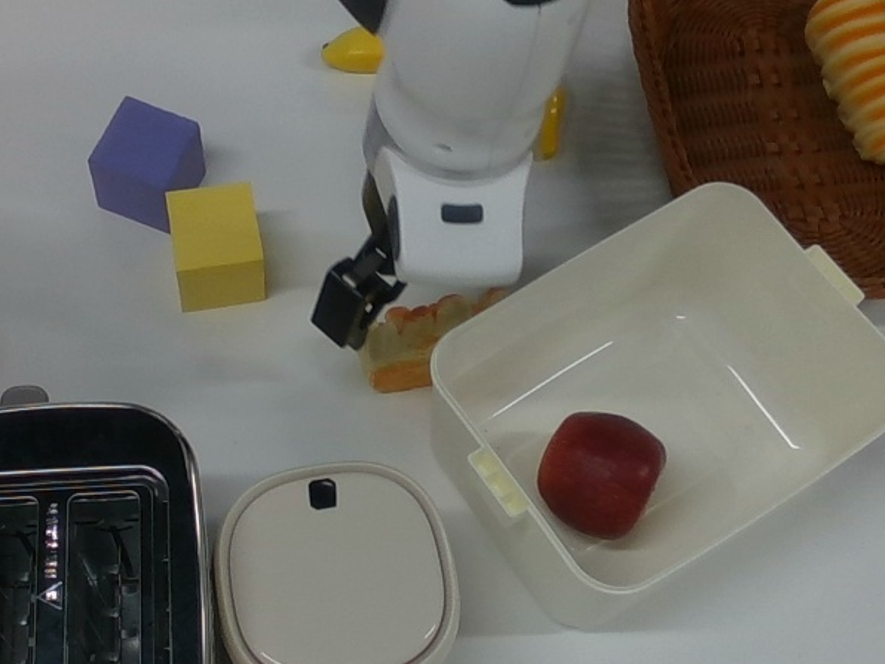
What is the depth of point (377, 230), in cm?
75.3
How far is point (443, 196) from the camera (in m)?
0.667
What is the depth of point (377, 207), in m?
0.736
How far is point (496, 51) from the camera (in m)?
0.575
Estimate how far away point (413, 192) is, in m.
0.666
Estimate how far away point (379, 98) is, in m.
0.666
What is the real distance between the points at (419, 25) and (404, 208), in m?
0.105
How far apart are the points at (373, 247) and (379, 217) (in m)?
0.029
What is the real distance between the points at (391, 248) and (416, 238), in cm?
9.3
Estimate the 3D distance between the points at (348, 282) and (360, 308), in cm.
1.9
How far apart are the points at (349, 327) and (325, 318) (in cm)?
2.3
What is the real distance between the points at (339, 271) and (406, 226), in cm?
10.2
